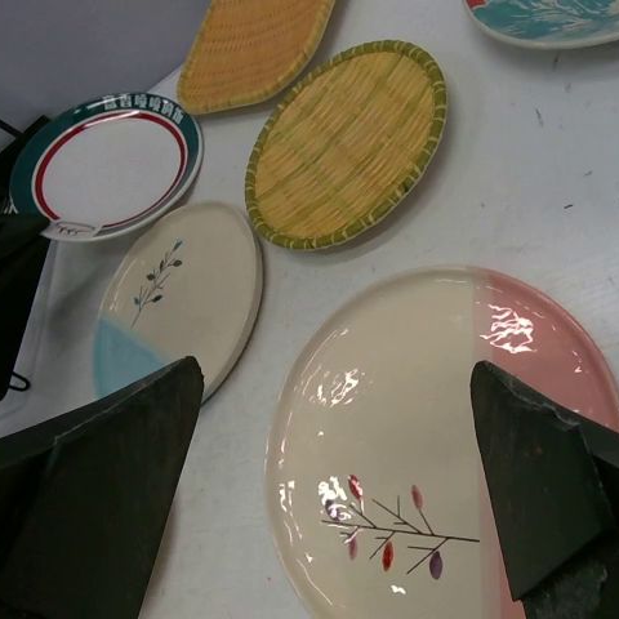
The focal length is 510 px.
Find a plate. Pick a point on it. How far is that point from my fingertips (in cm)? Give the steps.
Where the fingertips would meet: pixel (335, 373), depth ~ 14.9 cm
Plate: pixel (116, 160), depth ~ 55.2 cm
Ahead = object depth - fingertip depth = 55.2 - 14.9 = 40.3 cm
Right of the fingertips ~ -25.8 cm
Down from the fingertips ~ -18.9 cm
Distance = sqrt(ahead**2 + right**2 + down**2) = sqrt(40.3**2 + (-25.8)**2 + (-18.9)**2) = 51.4 cm
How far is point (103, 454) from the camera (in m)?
0.093
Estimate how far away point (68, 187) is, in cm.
53.5
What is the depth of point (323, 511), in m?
0.292
